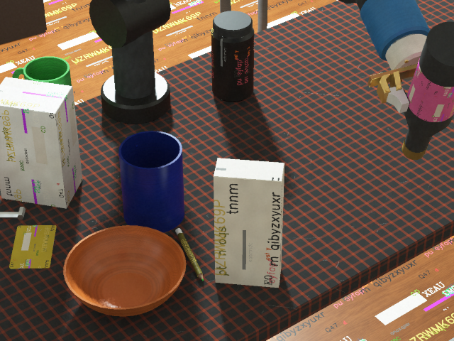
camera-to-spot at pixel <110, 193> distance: 1.62 metres.
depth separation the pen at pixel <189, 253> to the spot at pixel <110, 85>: 0.27 metres.
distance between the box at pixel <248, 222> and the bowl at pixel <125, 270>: 0.19 metres.
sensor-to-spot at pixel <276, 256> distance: 1.43 metres.
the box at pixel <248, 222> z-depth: 1.40 metres.
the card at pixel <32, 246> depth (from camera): 1.53 metres.
